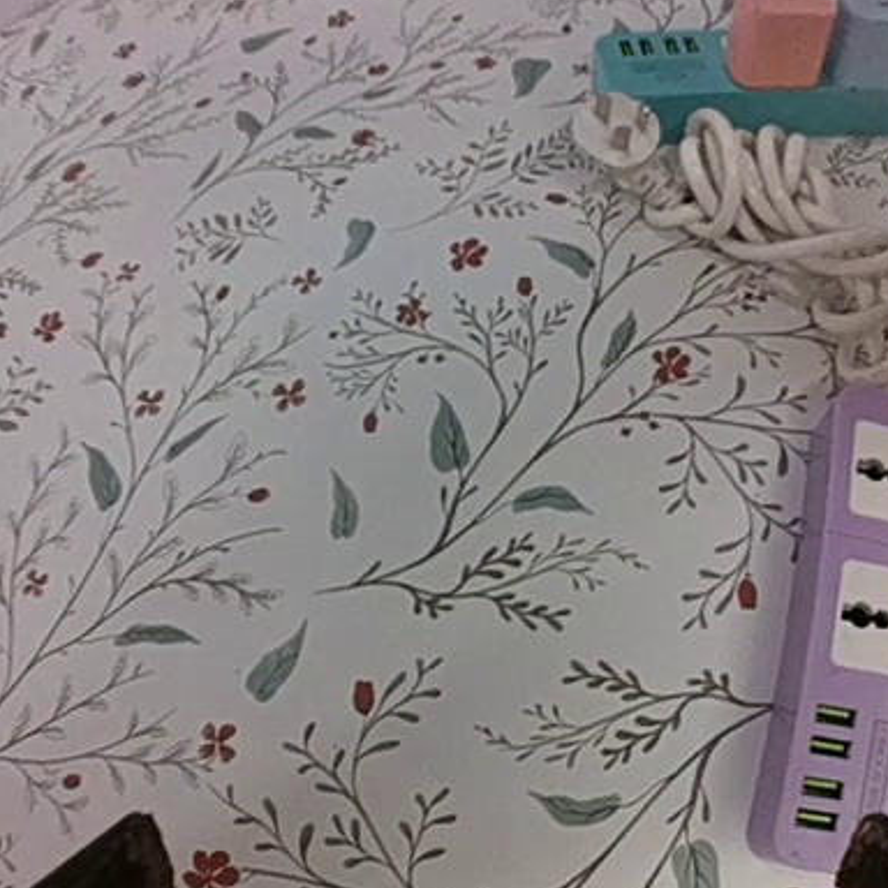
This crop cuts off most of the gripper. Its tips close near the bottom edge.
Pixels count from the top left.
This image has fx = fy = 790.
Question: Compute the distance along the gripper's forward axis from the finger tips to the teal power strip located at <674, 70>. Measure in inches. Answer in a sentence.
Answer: Depth-wise, along the approach, the teal power strip located at <674, 70> lies in front of the fingers by 11.9 in.

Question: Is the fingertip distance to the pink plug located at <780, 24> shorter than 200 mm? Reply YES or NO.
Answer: NO

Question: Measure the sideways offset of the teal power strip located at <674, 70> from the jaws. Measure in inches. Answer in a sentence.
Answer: The left-right offset of the teal power strip located at <674, 70> with respect to the end effector is 2.9 in to the right.

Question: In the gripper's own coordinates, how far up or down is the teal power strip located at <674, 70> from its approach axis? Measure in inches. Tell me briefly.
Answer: Go 4.5 in up.

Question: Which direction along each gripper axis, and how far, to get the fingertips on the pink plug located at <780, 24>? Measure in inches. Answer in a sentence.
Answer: Move the gripper 4.4 in to the right, 5.4 in up and 10.6 in forward.

